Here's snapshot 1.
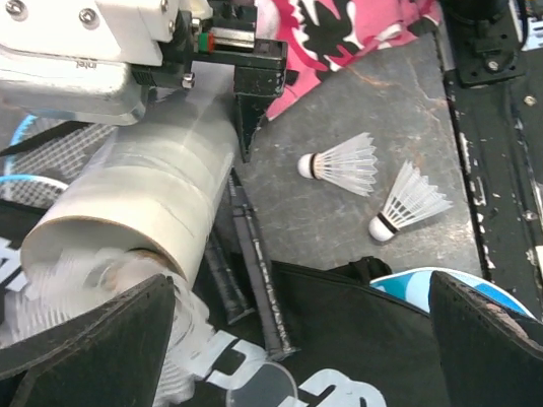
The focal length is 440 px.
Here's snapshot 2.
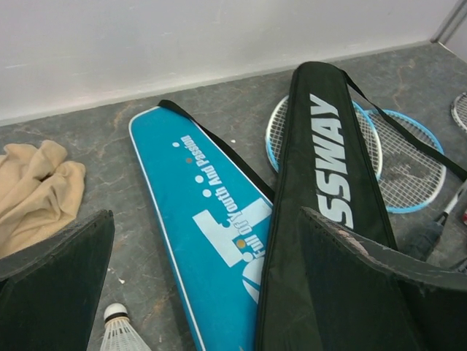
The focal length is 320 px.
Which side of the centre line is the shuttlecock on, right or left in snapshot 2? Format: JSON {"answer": "left"}
